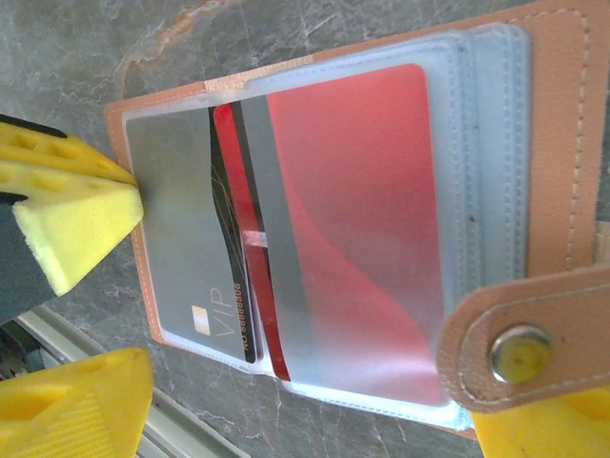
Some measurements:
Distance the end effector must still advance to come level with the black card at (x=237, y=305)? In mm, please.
About 32 mm, forward only.

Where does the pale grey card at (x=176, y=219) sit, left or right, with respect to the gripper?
It's left for the pale grey card at (x=176, y=219).

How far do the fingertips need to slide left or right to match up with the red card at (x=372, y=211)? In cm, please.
Roughly 1.4 cm right.

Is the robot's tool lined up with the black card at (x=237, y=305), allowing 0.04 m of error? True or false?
True.

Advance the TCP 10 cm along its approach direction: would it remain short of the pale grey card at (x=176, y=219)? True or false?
False.

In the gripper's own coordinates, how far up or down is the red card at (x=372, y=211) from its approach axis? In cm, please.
You'd move 3.8 cm up.

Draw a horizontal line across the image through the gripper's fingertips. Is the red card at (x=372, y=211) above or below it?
In the image, the red card at (x=372, y=211) is above the gripper's fingertips.

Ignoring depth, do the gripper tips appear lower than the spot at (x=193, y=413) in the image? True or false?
False.

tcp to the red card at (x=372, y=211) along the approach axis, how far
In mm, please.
The red card at (x=372, y=211) is 10 mm ahead.

